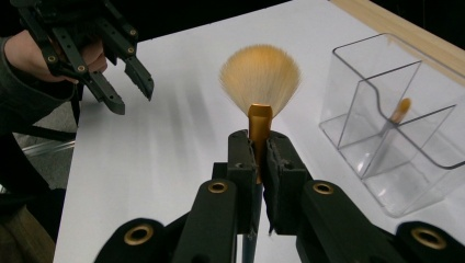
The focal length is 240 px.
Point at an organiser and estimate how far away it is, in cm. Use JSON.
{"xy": [393, 122], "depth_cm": 17.5}
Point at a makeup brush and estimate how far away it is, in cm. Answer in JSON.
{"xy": [260, 72], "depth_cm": 9.5}
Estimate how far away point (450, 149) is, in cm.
20.0
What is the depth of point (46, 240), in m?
0.34
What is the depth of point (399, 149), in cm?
17.4
